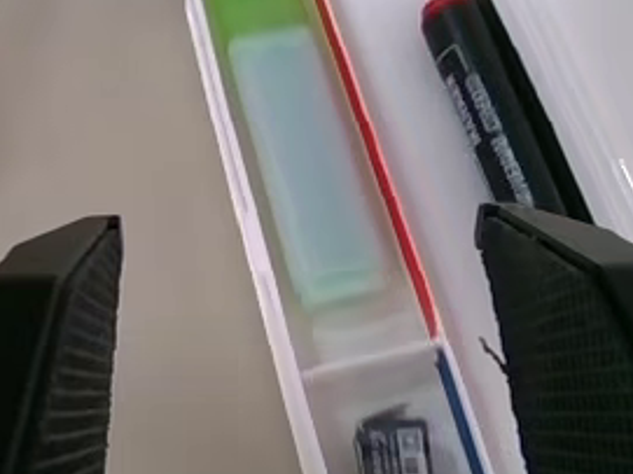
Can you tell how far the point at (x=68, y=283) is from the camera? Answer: 7.7 cm
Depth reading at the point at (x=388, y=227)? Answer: 25.4 cm
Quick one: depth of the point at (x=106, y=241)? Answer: 9.2 cm
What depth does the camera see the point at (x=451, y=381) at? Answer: 23.5 cm
